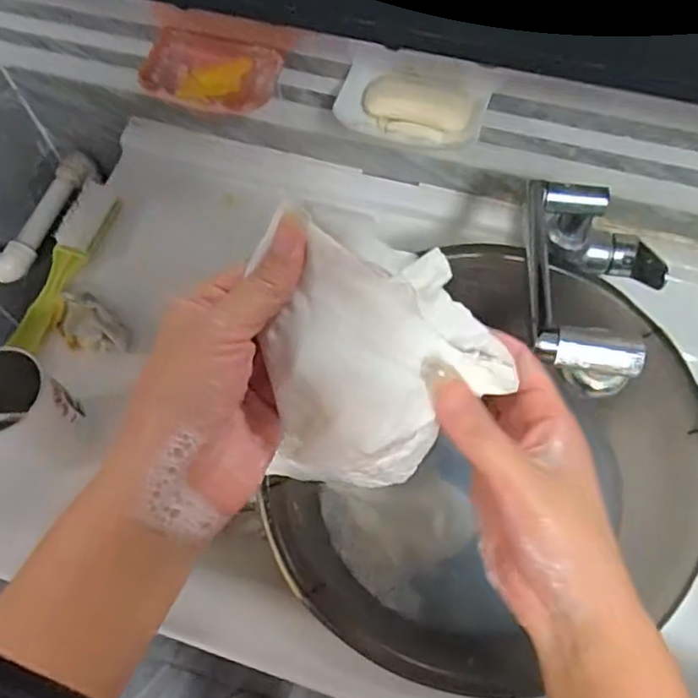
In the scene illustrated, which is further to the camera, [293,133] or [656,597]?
[293,133]

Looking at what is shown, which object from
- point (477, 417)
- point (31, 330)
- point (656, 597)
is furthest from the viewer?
point (31, 330)

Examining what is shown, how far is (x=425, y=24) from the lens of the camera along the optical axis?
533 millimetres

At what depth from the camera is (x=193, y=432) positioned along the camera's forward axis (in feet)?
0.771

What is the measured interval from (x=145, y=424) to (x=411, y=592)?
437 millimetres

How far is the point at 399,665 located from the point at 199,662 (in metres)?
0.919

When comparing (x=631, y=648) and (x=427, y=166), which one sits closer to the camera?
(x=631, y=648)

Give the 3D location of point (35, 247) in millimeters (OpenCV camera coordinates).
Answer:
(-396, -129, 804)

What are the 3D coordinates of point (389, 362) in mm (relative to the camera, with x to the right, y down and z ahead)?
(17, 6, 269)

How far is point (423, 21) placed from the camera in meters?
0.534

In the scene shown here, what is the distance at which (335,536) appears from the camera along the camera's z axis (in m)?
0.622

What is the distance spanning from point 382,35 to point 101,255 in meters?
0.394

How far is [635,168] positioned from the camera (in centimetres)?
59.3

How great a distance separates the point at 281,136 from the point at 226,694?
1.113 m

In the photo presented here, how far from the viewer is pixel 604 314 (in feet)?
1.892

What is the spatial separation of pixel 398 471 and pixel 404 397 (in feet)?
0.236

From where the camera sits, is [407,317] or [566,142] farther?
[566,142]

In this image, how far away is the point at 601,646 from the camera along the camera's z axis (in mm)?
266

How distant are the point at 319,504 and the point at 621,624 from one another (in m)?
0.389

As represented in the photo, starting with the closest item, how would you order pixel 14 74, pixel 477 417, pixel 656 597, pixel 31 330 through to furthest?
pixel 477 417, pixel 656 597, pixel 31 330, pixel 14 74

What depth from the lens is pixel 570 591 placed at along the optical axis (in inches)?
10.39

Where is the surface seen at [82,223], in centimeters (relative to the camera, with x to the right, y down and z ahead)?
(-29.7, -14.0, 71.0)

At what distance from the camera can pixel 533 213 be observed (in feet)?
1.650
